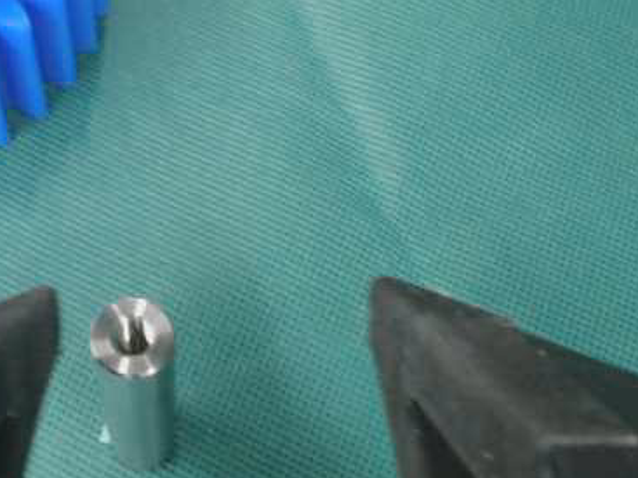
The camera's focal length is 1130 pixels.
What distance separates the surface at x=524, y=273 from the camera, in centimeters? 21.2 centimeters
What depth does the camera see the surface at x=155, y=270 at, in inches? 8.1 inches
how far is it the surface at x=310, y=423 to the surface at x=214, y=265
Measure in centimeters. 3.5 centimeters
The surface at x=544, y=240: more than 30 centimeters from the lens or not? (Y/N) N
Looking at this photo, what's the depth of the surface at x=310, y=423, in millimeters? 195 millimeters
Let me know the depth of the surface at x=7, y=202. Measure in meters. 0.210 meters
